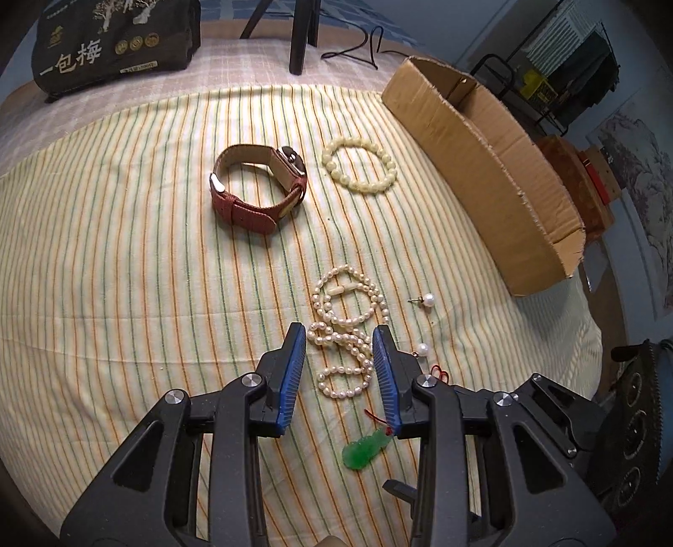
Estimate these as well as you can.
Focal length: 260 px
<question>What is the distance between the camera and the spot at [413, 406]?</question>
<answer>7.1 cm.</answer>
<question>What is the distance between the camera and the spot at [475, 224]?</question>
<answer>21.3 cm.</answer>
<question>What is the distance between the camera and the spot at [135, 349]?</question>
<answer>9.9 cm.</answer>
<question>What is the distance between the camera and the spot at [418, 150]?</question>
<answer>22.6 cm.</answer>
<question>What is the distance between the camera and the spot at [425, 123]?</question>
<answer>20.4 cm.</answer>
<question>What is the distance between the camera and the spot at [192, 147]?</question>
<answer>14.9 cm.</answer>
